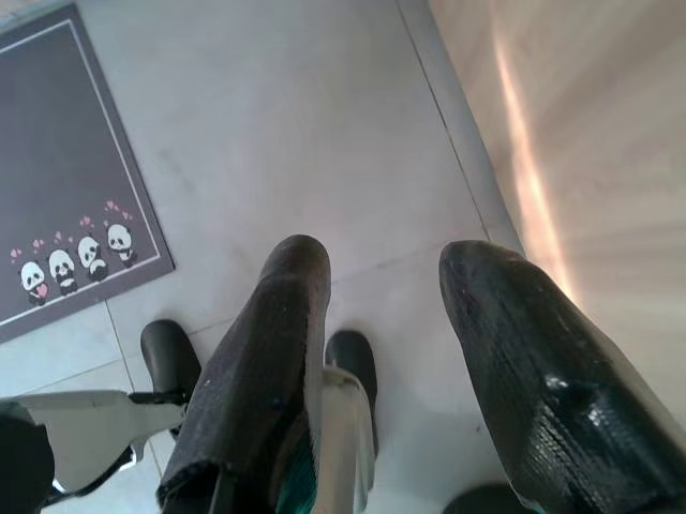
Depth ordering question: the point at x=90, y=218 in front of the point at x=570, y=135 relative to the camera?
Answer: Nope
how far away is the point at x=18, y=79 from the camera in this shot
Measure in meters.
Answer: 0.683
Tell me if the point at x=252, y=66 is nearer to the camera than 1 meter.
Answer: Yep
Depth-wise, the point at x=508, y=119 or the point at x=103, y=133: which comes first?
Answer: point at x=508, y=119
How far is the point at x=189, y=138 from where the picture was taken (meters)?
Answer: 0.656
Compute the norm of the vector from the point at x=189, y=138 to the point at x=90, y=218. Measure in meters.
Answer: 0.197
